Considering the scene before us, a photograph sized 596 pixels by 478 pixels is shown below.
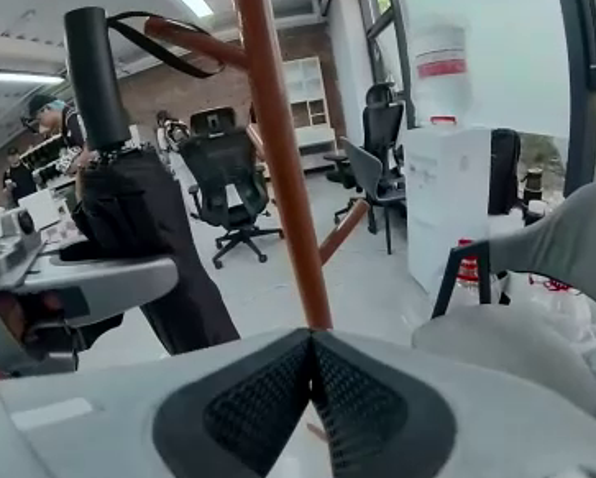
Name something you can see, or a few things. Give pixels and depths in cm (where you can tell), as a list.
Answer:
- thin strap (171,56)
- stand (273,105): 19.0 cm

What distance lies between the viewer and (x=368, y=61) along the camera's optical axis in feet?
8.407

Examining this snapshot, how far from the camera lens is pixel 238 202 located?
1.731 meters

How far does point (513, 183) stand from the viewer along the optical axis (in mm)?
989

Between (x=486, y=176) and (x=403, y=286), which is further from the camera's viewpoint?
(x=403, y=286)

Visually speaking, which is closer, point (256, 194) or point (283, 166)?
point (283, 166)

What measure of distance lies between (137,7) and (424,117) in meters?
3.562

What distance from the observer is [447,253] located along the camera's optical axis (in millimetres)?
1024

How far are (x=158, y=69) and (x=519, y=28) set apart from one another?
4.897 m

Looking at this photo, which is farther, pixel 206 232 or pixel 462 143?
pixel 206 232

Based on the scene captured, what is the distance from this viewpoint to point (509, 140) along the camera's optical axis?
3.161 ft

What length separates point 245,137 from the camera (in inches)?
60.14

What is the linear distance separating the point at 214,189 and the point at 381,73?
2471 millimetres

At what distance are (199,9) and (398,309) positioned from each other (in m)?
3.516

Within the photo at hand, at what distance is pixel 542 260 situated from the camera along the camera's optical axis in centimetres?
48.0

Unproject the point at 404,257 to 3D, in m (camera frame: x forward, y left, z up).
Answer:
(1.582, -0.711, -0.132)

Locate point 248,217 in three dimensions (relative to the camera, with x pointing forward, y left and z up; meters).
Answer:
(1.792, 0.360, 0.152)

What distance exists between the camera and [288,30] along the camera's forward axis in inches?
124.79
